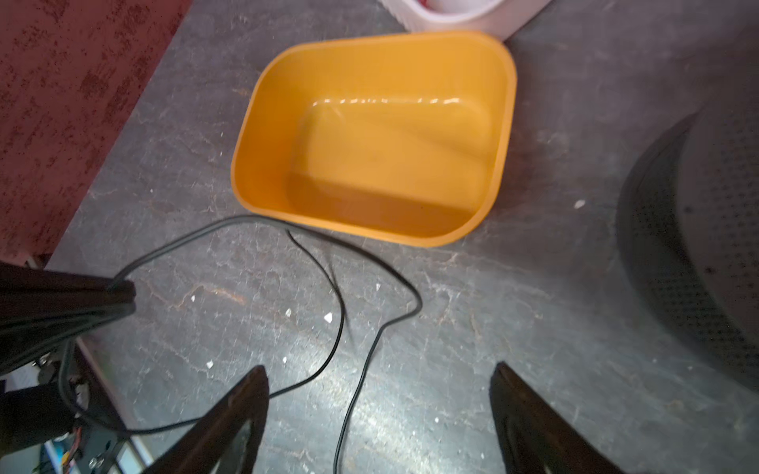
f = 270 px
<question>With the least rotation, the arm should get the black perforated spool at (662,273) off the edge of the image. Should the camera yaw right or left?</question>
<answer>left</answer>
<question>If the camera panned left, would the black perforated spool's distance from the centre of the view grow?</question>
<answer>yes</answer>
